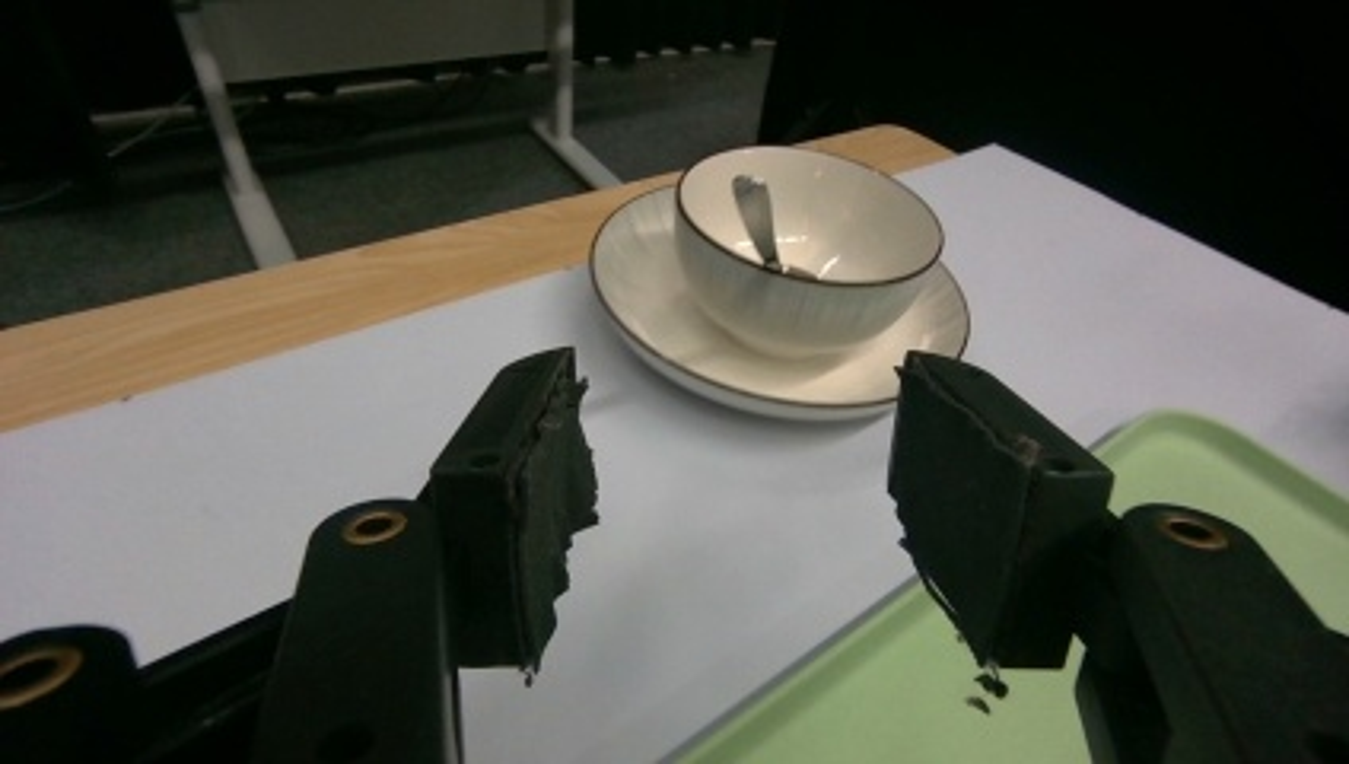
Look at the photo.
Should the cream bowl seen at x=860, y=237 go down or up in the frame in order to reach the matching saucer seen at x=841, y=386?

Down.

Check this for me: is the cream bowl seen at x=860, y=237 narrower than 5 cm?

No.

